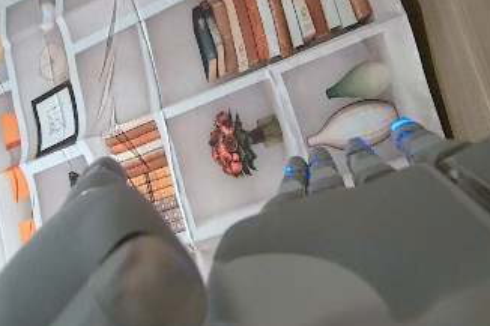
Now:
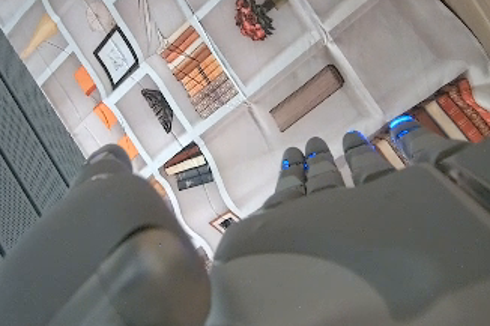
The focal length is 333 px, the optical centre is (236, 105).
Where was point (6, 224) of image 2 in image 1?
out of view
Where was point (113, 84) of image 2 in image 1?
[40, 150]
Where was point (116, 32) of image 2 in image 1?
[66, 89]
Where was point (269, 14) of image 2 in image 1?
[254, 148]
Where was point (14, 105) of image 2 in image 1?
out of view
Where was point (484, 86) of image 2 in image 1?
out of view
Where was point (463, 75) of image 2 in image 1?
out of view
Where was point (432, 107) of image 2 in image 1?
out of view
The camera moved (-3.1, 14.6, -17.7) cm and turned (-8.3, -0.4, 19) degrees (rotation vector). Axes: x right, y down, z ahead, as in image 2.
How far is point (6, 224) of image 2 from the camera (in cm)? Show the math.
Match in image 1: out of view, so can't triangulate
Depth ≈ 129.0 cm
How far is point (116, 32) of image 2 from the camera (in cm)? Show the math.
Match in image 1: (66, 89)
Lens distortion: small, but non-square pixels can throw off triangulation
Depth ≈ 78.7 cm
